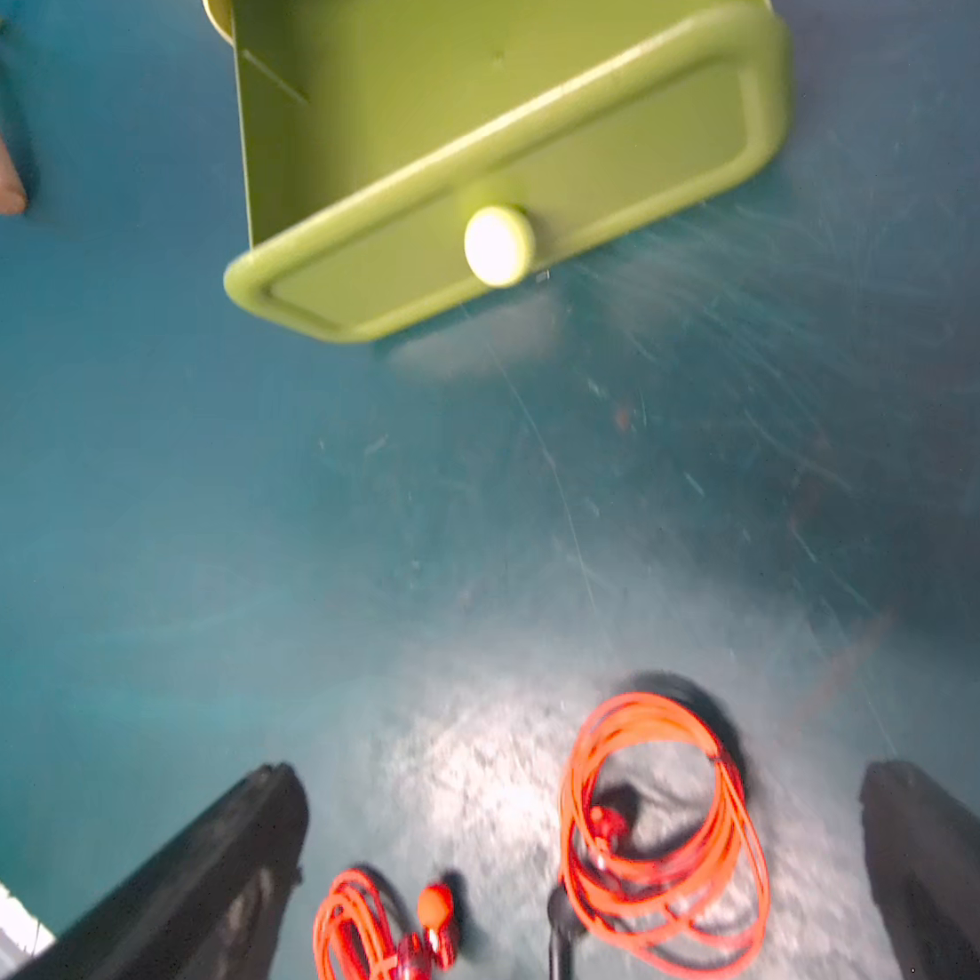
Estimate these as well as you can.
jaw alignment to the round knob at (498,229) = 0.9 in to the left; 2.6 in up
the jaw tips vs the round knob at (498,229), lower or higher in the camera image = lower
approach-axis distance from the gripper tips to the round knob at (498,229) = 5.8 in
